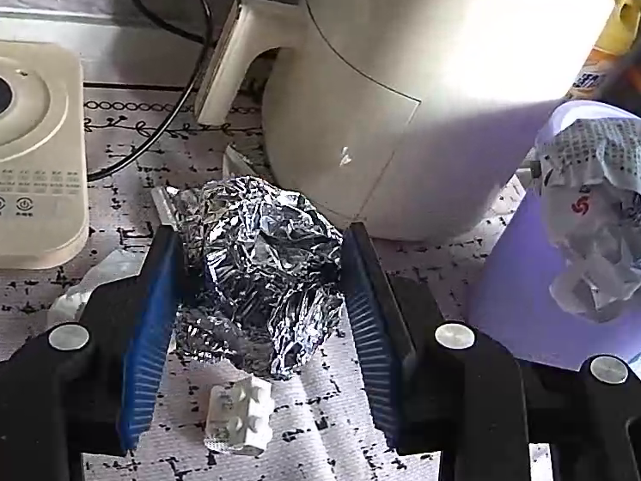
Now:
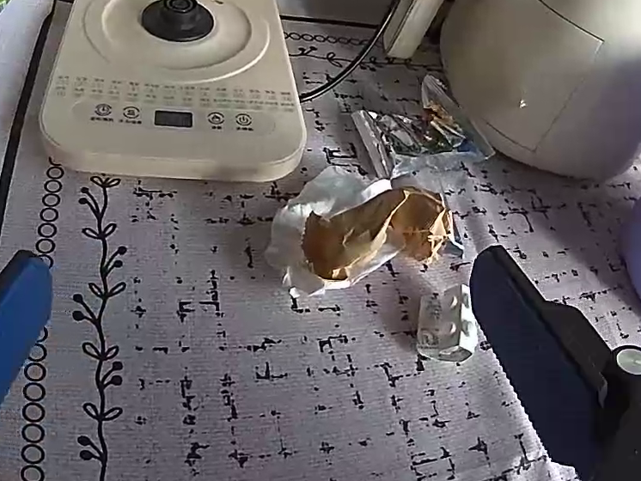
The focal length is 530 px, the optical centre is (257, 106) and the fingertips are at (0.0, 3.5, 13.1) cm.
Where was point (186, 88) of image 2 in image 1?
out of view
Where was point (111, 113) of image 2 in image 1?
out of view
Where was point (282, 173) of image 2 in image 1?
[62, 259]
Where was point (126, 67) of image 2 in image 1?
out of view
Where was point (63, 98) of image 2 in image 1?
out of view
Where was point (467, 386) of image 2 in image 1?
[267, 480]
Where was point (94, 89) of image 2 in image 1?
out of view
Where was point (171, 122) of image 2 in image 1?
out of view
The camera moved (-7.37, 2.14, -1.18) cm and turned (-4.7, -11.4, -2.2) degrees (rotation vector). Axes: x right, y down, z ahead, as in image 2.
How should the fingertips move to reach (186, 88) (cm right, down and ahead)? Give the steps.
Same point in image 1: out of view, so can't triangulate
Estimated depth ≈ 35.2 cm
Right of the camera = (x - centre x) · depth / focal length = (186 - 257) · 35.2 / 530 = -4.7 cm
Down from the camera = (y - centre y) · depth / focal length = (88 - 106) · 35.2 / 530 = -1.2 cm
Offset = (right, down, depth) - fingertips = (-4.7, -1.2, 35.2) - (0.0, 3.5, 13.1) = (-4.7, -4.7, 22.1) cm
Is that point where the fingertips would close? no
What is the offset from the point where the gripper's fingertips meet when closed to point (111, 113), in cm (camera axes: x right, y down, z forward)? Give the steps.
Same point in image 1: out of view, so can't triangulate
Estimated depth ≈ 32.1 cm
Right of the camera ≈ -9.1 cm
Down from the camera ≈ 0.5 cm
Offset = (right, down, depth) - fingertips = (-9.1, 0.5, 32.1) - (0.0, 3.5, 13.1) = (-9.1, -3.0, 19.0) cm
Is that point where the fingertips would close? no
